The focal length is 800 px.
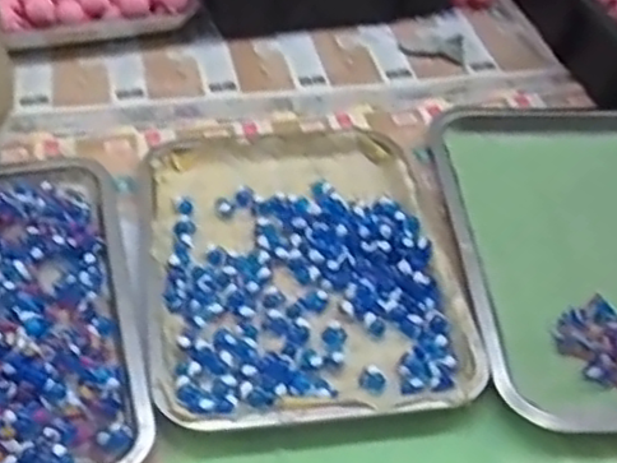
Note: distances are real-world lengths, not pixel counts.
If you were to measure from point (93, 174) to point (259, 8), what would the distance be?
0.343 meters

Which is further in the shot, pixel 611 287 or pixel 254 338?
pixel 611 287

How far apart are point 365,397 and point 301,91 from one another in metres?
0.369

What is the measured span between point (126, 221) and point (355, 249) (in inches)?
7.67

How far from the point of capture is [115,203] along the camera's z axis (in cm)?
69.2

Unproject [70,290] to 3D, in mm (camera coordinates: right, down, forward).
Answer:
(-187, 46, 618)

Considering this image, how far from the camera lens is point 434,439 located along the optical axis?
0.567m

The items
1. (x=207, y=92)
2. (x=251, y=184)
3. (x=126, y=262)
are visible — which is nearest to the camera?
(x=126, y=262)

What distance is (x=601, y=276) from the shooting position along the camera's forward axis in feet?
2.247

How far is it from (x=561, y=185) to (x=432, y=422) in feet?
0.949

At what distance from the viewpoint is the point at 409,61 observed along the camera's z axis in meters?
0.900

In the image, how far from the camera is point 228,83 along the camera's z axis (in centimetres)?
84.0

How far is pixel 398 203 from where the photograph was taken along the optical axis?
715mm

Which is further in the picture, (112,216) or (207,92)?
(207,92)

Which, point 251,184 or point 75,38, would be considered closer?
point 251,184

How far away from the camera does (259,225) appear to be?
69.1 cm

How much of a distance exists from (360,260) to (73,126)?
12.70 inches

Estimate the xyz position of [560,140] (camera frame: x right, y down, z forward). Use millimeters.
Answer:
(243, -89, 801)

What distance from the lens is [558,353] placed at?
2.101 feet

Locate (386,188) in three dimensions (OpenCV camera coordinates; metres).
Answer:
(0.070, -0.040, 0.737)

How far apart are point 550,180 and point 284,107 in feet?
0.872

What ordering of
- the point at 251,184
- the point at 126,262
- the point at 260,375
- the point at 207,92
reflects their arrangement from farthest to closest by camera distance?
the point at 207,92 > the point at 251,184 > the point at 126,262 > the point at 260,375

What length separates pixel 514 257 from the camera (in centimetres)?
69.5
